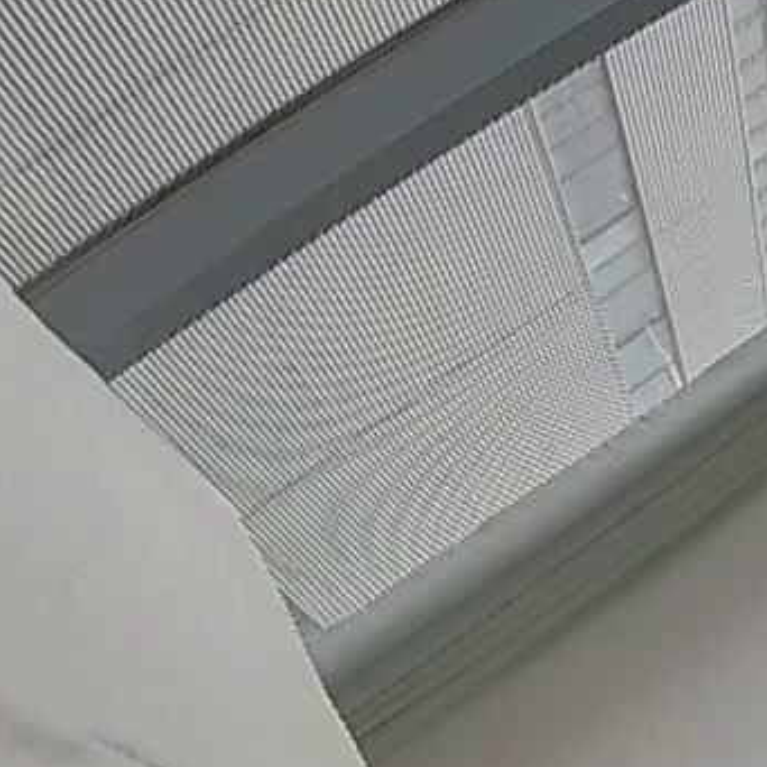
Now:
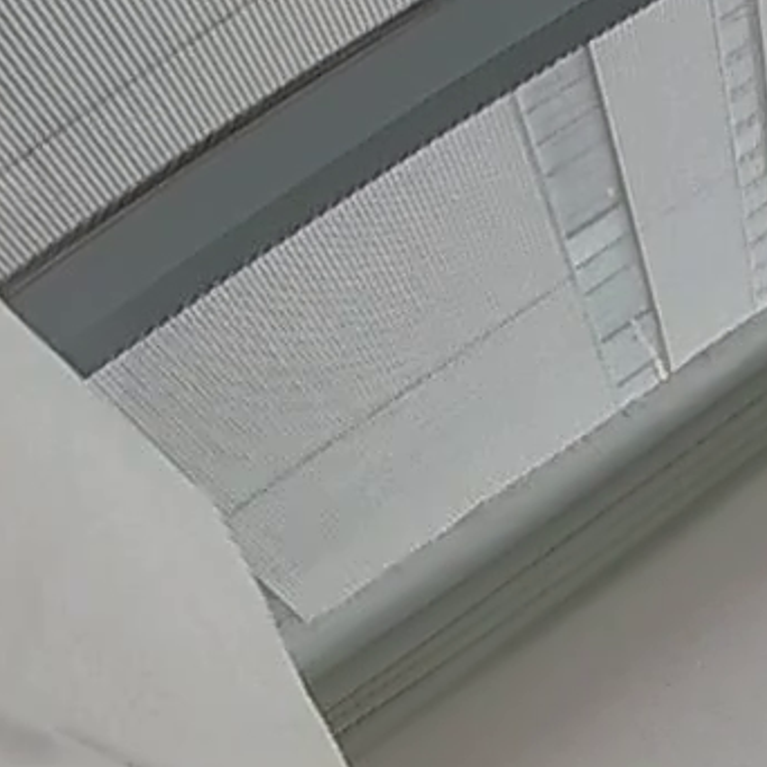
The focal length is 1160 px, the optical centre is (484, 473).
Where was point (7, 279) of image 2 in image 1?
[29, 282]
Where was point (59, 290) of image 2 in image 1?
[78, 297]
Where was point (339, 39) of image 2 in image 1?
[360, 47]
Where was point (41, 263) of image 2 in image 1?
[60, 269]
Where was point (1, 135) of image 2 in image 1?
[18, 139]
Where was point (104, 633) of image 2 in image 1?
[130, 640]
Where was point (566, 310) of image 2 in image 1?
[584, 318]
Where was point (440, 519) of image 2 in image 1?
[458, 527]
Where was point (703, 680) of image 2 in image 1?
[720, 689]
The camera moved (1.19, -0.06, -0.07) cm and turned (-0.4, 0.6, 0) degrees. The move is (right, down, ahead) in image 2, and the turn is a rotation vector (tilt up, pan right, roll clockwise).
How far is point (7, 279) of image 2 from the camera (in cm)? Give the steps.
In image 1: (29, 282)
Lens distortion: too large to triangulate
Estimated depth ~ 140.8 cm
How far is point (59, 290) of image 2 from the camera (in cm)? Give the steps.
In image 1: (78, 297)
Lens distortion: too large to triangulate
Estimated depth ~ 139.3 cm
